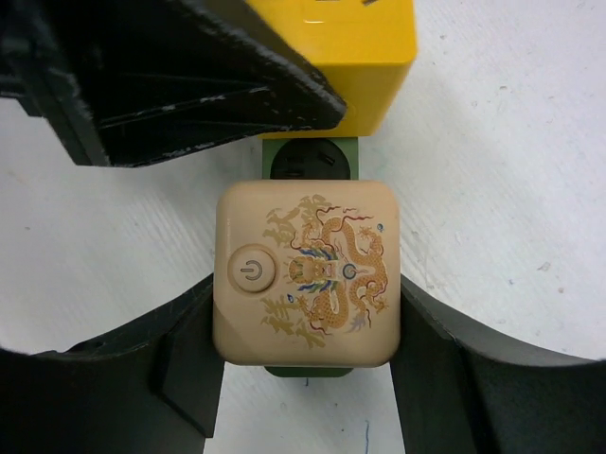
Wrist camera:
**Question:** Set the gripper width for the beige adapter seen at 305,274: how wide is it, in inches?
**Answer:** 2.2 in or so.

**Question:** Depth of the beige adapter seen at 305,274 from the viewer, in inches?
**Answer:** 4.4 in or so.

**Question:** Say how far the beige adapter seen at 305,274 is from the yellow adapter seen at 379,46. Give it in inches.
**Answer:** roughly 2.9 in

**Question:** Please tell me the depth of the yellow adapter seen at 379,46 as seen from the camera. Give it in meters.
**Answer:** I'd say 0.113 m.

